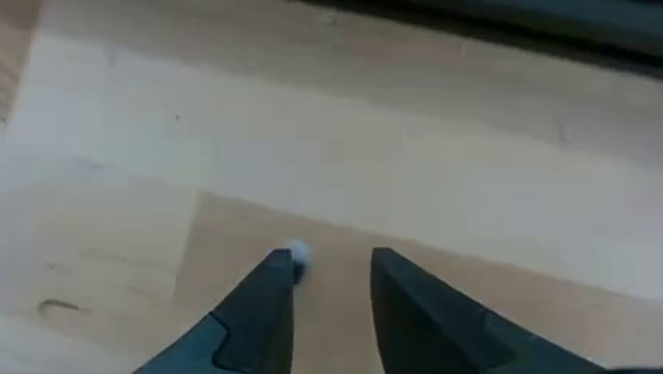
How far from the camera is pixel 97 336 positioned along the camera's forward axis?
0.117 m

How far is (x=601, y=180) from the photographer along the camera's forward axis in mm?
120

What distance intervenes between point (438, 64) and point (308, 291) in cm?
6.3

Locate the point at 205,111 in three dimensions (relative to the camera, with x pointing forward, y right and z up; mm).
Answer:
(120, -32, 19)

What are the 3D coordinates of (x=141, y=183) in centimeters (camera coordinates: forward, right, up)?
(11.9, -4.7, 0.1)

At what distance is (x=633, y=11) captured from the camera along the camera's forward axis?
0.106m

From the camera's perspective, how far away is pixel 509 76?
0.121 metres

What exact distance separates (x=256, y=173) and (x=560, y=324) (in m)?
0.080

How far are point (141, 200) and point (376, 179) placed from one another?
5.8 centimetres

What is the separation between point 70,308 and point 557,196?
121 millimetres

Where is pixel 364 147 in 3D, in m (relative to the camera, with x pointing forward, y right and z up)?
(0.120, 0.008, 0.009)

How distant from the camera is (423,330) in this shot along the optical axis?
0.253 feet

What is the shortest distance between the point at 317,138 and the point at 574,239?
0.212 ft

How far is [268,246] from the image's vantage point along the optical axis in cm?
11.9

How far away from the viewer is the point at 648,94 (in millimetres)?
121

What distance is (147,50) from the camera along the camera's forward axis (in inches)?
4.78

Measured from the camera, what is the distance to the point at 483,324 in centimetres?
7.3
